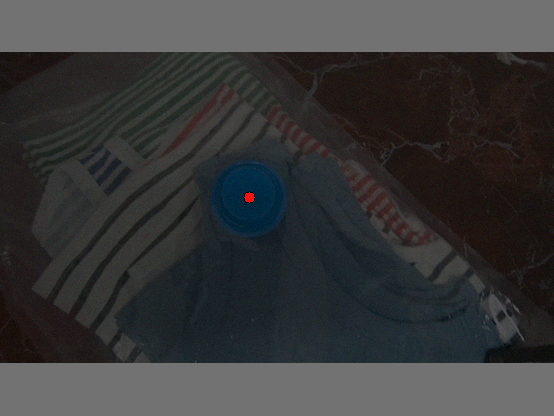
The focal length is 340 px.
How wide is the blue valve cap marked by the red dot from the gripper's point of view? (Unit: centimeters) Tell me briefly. Around 6 centimetres across.
